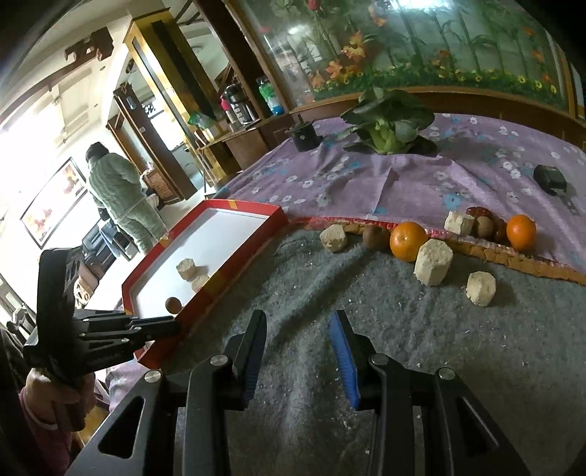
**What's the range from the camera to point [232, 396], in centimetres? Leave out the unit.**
6.5

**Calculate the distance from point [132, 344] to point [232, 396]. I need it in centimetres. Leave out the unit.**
14.7

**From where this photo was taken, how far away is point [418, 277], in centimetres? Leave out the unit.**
16.1

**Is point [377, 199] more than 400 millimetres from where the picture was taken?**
No.

